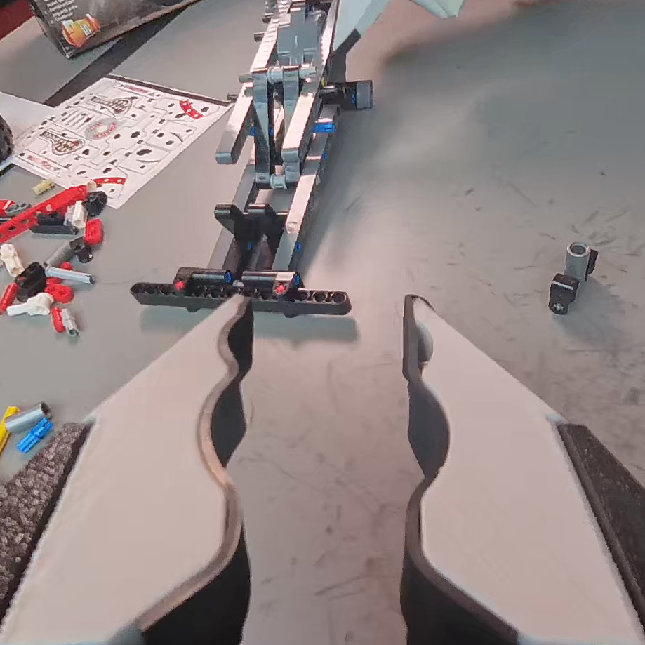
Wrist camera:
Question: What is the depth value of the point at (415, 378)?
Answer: approximately 12.8 cm

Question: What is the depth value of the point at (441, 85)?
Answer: approximately 33.1 cm

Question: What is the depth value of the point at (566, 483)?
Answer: approximately 8.1 cm

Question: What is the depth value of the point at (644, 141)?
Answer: approximately 26.3 cm

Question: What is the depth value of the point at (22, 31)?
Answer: approximately 54.7 cm

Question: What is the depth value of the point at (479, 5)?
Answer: approximately 38.0 cm

